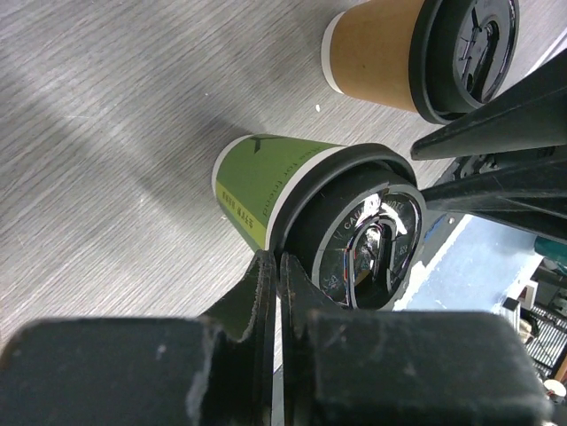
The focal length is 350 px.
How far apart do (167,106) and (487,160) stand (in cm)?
44.2

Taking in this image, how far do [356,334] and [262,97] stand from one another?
0.756 feet

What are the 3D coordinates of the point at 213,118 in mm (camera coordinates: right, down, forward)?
(-46, -62, 225)

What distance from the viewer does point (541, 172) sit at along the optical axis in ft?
0.435

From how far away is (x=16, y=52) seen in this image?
0.513ft

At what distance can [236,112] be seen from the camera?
0.234 metres

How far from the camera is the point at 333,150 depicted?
15.3 cm

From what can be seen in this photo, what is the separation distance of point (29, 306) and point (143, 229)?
0.073 m

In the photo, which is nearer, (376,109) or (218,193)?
(218,193)

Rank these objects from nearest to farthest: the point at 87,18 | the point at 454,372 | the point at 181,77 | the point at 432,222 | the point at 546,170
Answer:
1. the point at 454,372
2. the point at 546,170
3. the point at 87,18
4. the point at 181,77
5. the point at 432,222

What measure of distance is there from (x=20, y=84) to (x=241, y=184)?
112 mm

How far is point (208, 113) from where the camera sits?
222 mm

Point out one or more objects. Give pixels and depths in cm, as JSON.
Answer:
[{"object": "brown cup", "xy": [376, 53], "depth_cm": 21.5}]

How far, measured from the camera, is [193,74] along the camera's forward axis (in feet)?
0.685

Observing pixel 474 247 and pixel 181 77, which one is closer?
pixel 181 77

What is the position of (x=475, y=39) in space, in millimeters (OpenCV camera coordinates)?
(108, -99, 195)

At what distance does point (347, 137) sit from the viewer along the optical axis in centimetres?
30.9

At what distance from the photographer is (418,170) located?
1.310 feet
